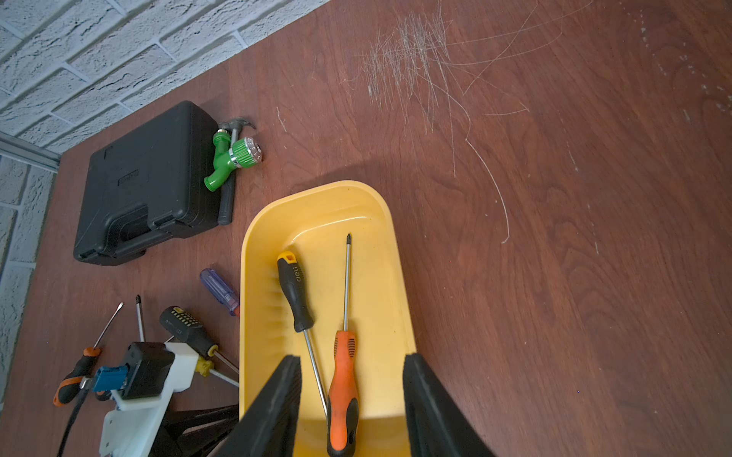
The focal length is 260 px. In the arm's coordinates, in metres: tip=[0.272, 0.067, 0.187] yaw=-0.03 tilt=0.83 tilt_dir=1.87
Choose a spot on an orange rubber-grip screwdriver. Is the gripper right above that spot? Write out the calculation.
Orange rubber-grip screwdriver: at (341, 413)
Going straight down, the gripper lands at: (403, 340)
Offset right in the image ~ -0.066 m
Offset up in the image ~ -0.066 m
Image right, in the arm's axes = (cos(yaw), sin(yaw)) = (cos(-0.03), sin(-0.03)) = (1.000, -0.030)
Image up, in the arm's axes = (-sin(yaw), cos(yaw)) = (0.030, 1.000)
Move = offset right * image right + offset up * image up = -0.066 * (1.000, -0.030) + (-0.066) * (0.030, 1.000) = (-0.068, -0.064) m
New position = tip + move = (0.272, 0.067) + (-0.068, -0.064) = (0.204, 0.003) m
Distance to move = sqrt((-0.068)**2 + (-0.064)**2) = 0.093 m
Lined up (within 0.02 m)? 0.093 >= 0.02, so no
